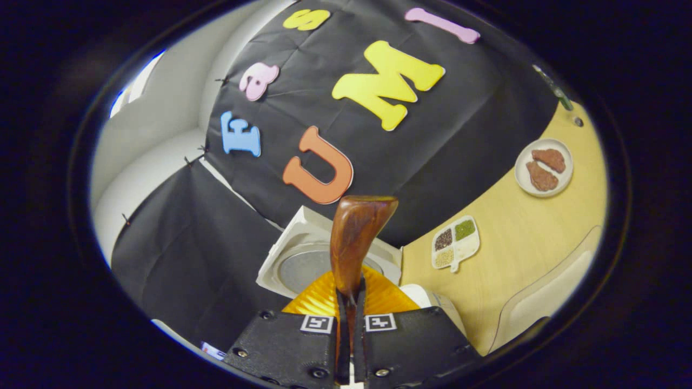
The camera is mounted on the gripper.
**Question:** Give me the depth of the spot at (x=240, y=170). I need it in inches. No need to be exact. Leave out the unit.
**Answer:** 30

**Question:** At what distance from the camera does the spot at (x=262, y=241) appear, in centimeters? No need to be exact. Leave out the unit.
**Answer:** 74

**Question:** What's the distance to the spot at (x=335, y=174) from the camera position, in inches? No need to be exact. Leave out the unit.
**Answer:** 26

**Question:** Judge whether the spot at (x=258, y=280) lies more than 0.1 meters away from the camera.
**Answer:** Yes

